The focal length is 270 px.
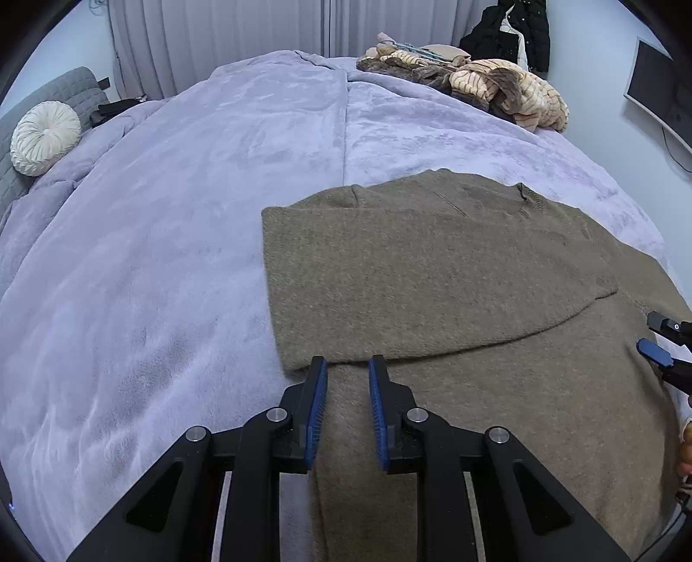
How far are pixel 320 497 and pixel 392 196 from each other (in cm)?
25.7

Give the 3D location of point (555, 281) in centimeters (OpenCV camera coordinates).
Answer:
(20.1, -1.4, 20.3)

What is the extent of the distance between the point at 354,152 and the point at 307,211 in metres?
0.15

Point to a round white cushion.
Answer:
(45, 138)

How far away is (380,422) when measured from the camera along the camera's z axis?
0.262 ft

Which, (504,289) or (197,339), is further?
(504,289)

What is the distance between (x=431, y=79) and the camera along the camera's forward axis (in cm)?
55.0

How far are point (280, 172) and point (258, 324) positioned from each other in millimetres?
197

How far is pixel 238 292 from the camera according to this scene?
19.6 centimetres

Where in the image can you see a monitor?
[657,94]

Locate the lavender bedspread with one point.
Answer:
(173, 216)

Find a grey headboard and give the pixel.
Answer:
[52, 91]

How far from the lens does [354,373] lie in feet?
0.51

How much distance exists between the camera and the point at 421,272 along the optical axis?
199 millimetres

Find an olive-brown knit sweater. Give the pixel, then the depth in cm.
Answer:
[455,276], 19.9 cm

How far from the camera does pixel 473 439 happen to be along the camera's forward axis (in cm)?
7.0

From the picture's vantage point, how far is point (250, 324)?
0.17 metres

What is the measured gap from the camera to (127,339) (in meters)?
0.16

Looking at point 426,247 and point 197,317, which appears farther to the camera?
point 426,247

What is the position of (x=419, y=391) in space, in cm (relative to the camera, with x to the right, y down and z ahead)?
(4.4, 5.9, 15.4)

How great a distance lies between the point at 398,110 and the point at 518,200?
291 millimetres
